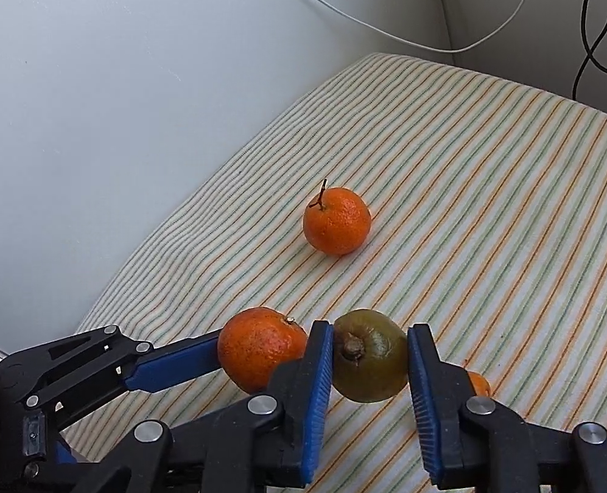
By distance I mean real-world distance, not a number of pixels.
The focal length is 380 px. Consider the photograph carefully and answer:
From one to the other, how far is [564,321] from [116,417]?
0.882 feet

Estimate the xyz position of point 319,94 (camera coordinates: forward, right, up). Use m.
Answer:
(0.329, 0.011, 0.141)

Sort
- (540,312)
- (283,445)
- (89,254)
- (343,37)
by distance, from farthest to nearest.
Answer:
(343,37) > (89,254) > (540,312) > (283,445)

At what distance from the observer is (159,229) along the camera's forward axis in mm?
308

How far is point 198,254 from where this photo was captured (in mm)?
263

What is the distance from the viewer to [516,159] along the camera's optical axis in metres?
0.196

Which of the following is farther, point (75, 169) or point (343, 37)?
point (343, 37)

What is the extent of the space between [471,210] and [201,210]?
0.683 ft

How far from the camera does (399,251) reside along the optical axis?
0.198m

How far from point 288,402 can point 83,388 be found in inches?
4.43

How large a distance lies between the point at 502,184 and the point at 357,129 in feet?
0.402

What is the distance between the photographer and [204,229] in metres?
0.279

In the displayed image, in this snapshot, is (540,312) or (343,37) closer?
(540,312)

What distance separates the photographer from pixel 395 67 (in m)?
0.303

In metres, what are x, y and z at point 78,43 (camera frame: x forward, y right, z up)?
(0.203, -0.168, 0.140)

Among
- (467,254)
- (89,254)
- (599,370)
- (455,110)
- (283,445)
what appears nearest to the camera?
(283,445)

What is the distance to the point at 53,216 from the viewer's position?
0.248 metres

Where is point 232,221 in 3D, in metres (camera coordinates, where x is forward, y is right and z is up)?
(0.271, -0.052, 0.018)

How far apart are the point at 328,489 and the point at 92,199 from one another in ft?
0.855

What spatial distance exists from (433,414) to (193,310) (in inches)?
7.49

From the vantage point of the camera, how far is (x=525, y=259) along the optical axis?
0.532 ft

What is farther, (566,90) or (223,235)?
(566,90)

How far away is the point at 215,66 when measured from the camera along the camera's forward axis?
27.8 centimetres
